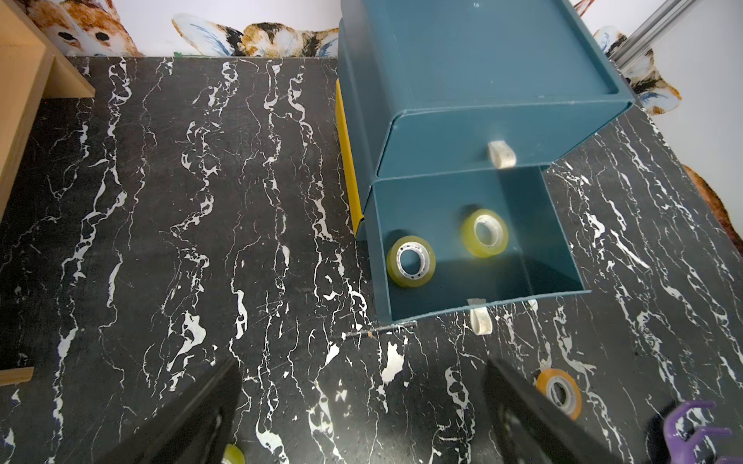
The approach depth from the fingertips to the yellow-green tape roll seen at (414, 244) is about 18 centimeters.
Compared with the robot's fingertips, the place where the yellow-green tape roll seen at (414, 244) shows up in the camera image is higher.
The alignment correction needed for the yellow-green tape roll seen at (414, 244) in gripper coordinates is 5 centimeters to the right and 5 centimeters down.
